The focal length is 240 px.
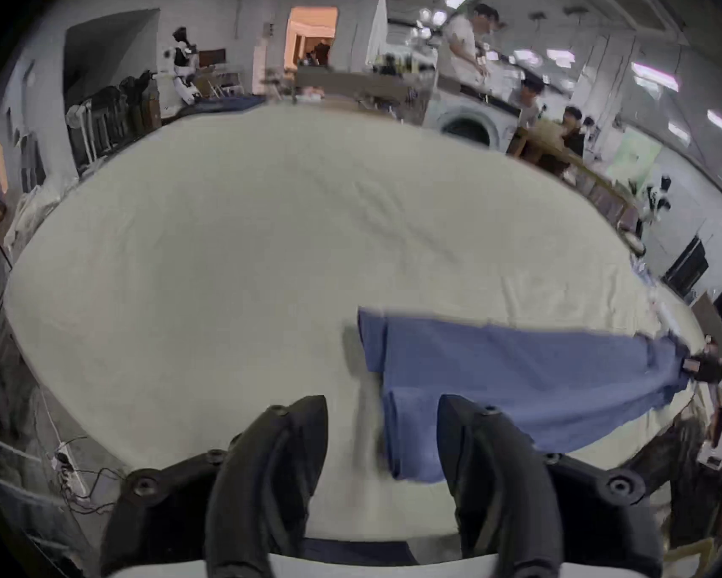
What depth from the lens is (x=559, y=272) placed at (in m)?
0.322

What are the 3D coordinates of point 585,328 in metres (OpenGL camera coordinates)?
(0.328, -0.058, -0.248)

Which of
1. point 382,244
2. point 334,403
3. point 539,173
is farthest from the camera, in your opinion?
point 539,173

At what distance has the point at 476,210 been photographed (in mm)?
383

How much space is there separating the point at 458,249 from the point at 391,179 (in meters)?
0.186

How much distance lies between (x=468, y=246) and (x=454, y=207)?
0.341 feet

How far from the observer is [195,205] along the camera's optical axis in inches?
10.65

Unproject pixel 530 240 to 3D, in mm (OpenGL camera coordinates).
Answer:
(308, 91, -364)

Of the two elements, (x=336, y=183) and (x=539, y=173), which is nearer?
(x=336, y=183)

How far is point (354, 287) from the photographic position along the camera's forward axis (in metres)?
0.228

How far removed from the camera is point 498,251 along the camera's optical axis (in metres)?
0.314

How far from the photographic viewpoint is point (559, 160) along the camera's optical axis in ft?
5.277

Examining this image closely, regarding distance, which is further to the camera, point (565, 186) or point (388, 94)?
point (388, 94)

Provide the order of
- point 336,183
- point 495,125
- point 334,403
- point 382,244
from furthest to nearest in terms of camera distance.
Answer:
point 495,125 > point 336,183 > point 382,244 > point 334,403

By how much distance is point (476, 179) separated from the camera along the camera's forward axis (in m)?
0.504

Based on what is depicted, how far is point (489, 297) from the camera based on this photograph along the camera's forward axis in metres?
0.252

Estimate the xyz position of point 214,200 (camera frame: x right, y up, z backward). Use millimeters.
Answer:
(-204, 121, -282)

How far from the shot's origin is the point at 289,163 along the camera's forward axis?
1.234 ft

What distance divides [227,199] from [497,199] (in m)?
0.514

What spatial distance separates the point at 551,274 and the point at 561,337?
0.138 metres

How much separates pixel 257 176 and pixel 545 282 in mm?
474

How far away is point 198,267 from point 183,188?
0.654ft

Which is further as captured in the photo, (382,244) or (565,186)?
(565,186)
